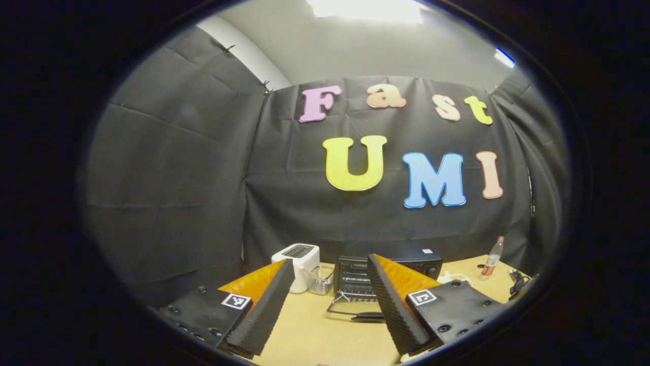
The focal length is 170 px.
Length of the straight line joining the electric oven at pixel column 356, row 276 and the toaster at pixel column 299, row 264? -> approximately 22.4 cm
Find the depth of the toaster at pixel column 299, row 264. -> approximately 48.1 cm
camera to the electric oven at pixel column 356, row 276 distance pls -> approximately 51.4 cm
